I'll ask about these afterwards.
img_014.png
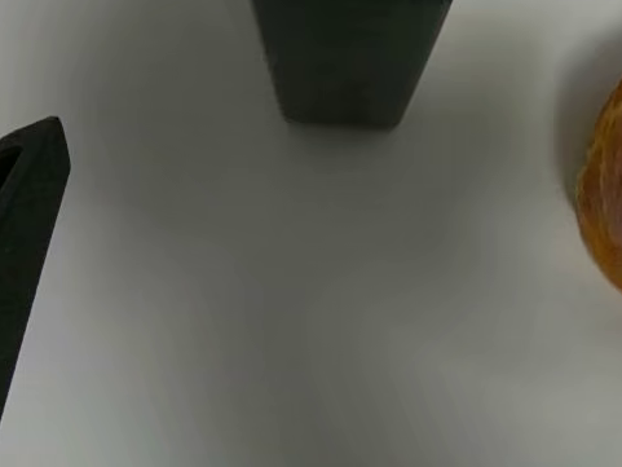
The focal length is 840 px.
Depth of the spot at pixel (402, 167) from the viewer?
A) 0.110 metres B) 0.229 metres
B
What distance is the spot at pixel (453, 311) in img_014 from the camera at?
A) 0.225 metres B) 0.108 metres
A
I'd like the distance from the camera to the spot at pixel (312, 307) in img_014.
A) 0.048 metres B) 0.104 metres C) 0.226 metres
C
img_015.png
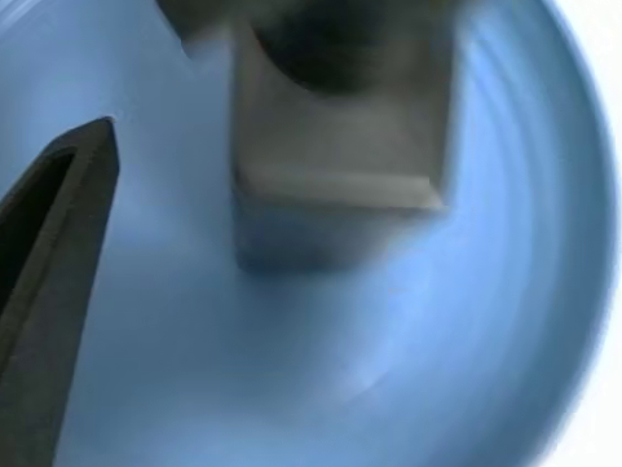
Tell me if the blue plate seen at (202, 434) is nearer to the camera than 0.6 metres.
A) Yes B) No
A
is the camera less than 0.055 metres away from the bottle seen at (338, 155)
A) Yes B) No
B
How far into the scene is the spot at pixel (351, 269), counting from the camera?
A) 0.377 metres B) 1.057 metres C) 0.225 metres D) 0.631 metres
C
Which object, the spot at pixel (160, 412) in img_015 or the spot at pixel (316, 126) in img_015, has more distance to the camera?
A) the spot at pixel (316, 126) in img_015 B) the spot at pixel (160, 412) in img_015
B
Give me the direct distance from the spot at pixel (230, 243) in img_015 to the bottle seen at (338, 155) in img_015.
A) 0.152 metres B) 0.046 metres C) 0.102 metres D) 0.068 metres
C
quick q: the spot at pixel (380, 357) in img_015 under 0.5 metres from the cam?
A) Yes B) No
A
